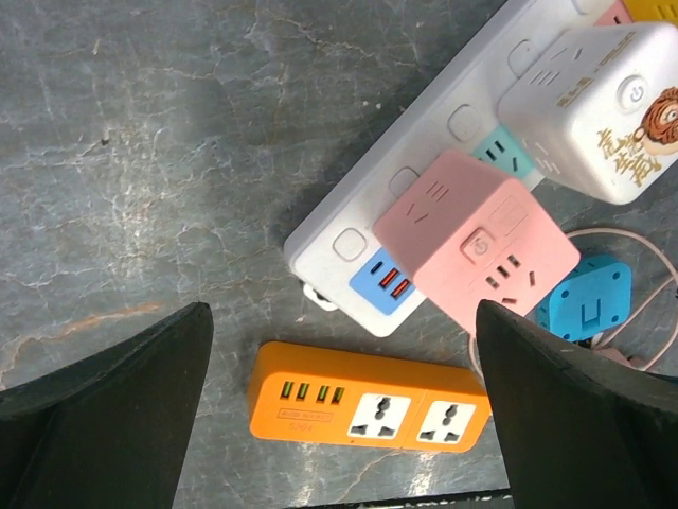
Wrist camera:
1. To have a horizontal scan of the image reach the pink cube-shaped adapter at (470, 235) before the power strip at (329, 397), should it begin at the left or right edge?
right
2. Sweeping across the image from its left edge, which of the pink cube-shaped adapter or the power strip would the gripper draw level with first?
the power strip
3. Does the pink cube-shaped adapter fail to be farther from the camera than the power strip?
yes
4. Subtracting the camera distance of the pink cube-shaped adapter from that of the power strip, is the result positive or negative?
positive
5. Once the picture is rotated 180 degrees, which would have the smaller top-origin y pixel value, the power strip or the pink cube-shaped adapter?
the power strip
